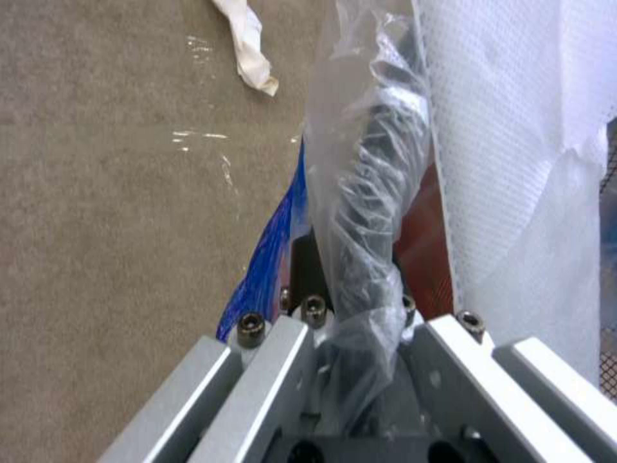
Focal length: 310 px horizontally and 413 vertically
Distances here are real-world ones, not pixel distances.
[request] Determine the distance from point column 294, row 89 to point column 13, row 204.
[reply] 48.7 centimeters.
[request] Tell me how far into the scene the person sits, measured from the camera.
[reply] Not found.
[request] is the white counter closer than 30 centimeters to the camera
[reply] No white counter in this image.
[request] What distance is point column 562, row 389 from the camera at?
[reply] 6.6 centimeters.
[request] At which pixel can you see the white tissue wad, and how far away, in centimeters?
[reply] column 247, row 45, 61.1 centimeters
